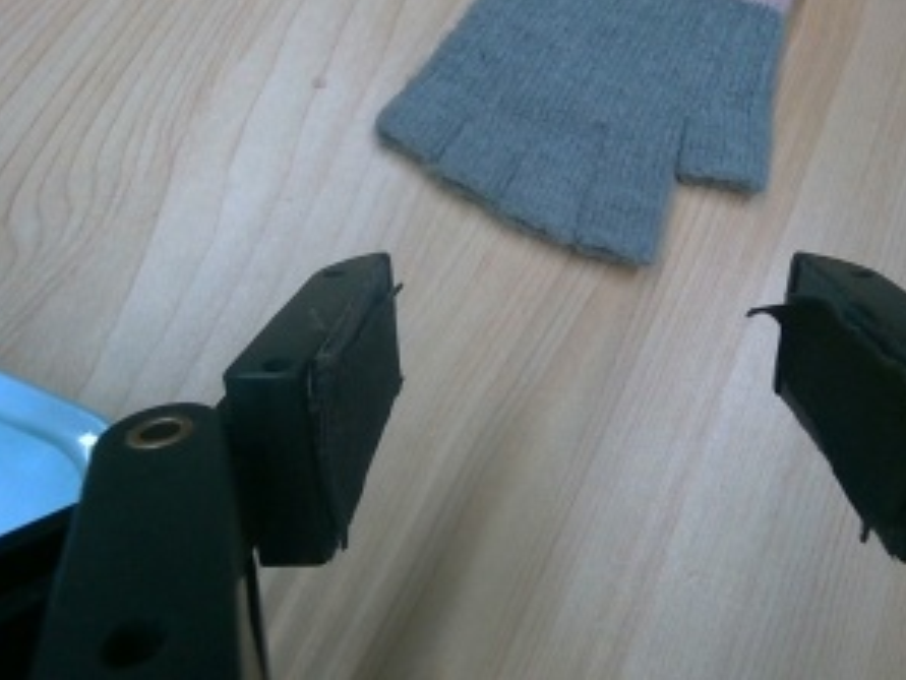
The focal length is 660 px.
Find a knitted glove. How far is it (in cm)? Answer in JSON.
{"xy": [587, 93], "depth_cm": 21.3}
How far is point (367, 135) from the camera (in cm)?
20.2
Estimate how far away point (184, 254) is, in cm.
18.4
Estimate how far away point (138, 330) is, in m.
0.176
